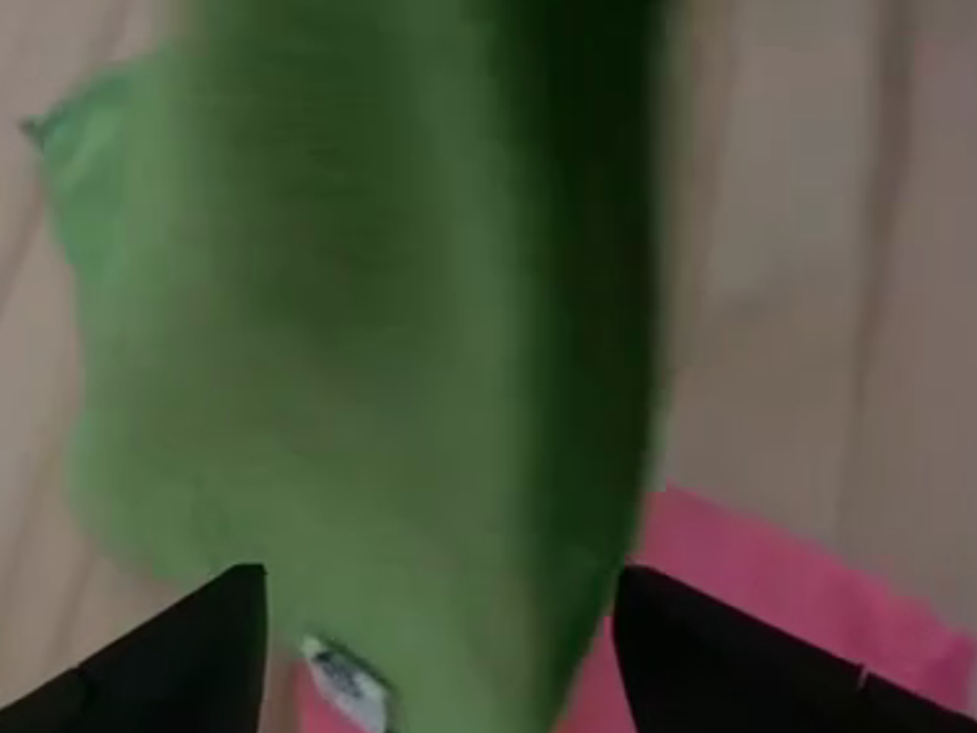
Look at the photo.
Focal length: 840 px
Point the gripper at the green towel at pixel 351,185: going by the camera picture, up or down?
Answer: up
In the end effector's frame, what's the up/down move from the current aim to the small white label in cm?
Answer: 6.9 down
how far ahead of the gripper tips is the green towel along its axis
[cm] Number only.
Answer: 12.0
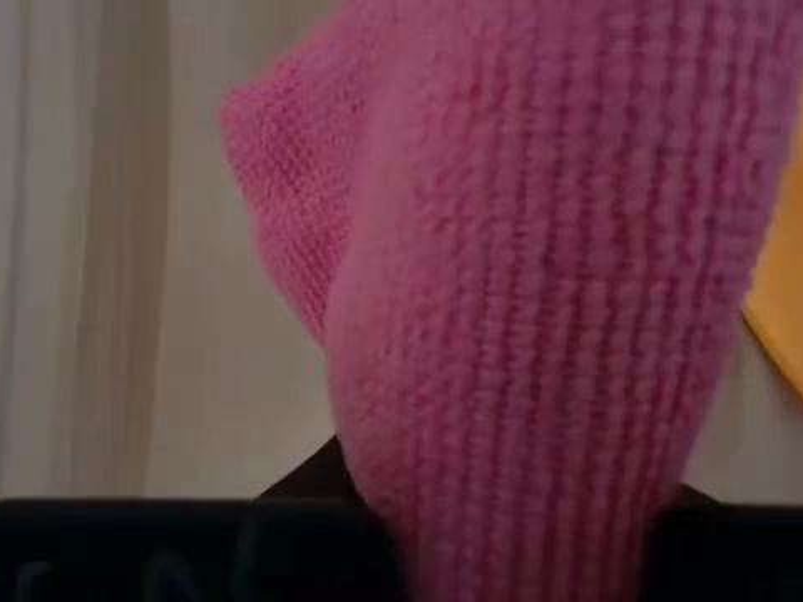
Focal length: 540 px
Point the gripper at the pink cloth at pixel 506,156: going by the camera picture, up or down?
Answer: up
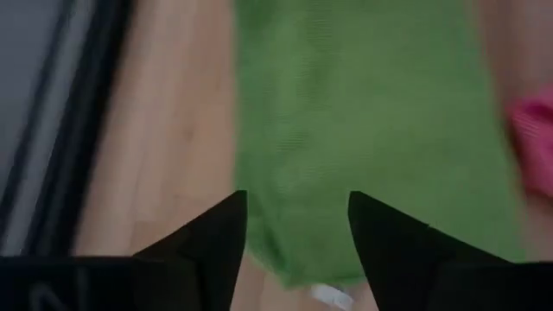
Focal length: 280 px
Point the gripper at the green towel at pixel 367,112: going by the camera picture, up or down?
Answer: up
